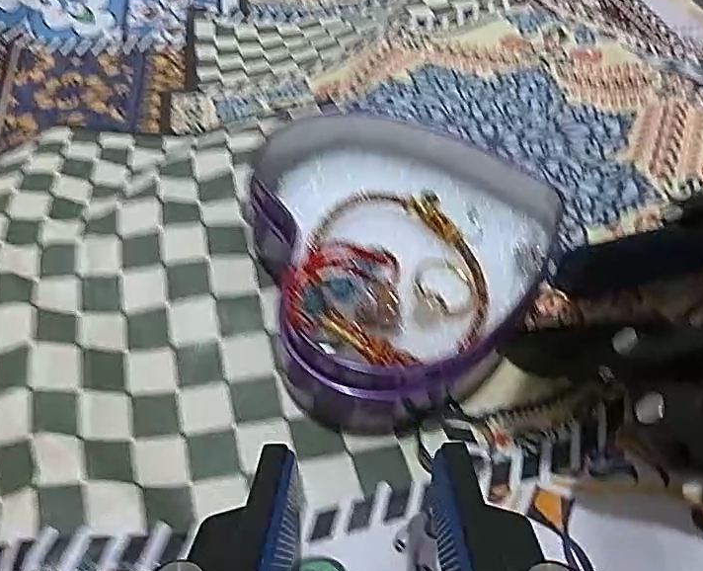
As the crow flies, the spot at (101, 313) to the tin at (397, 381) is 4 in.
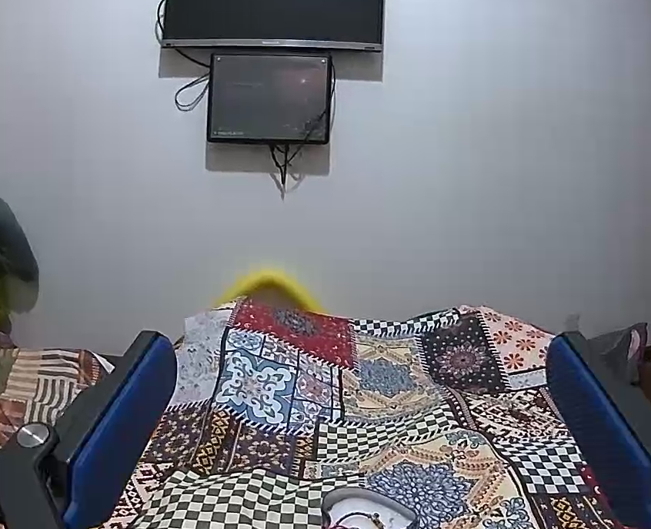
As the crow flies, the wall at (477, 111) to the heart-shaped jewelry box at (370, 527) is 58 in.
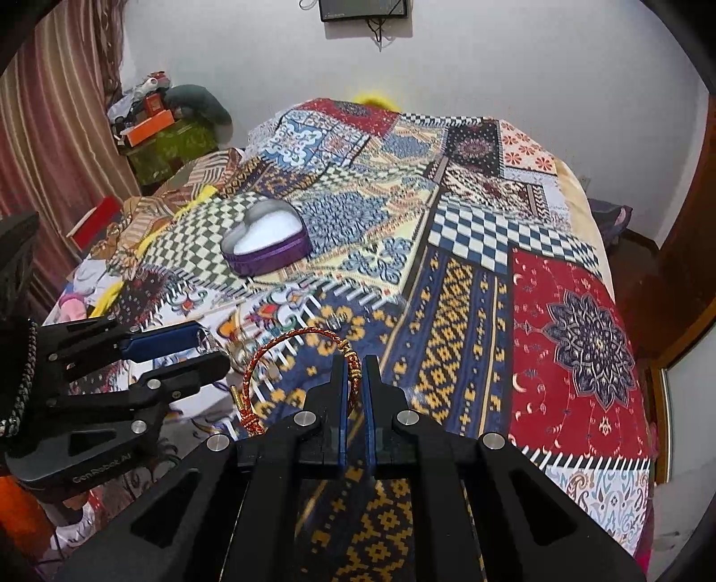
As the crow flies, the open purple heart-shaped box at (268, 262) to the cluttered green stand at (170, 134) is 59 in.
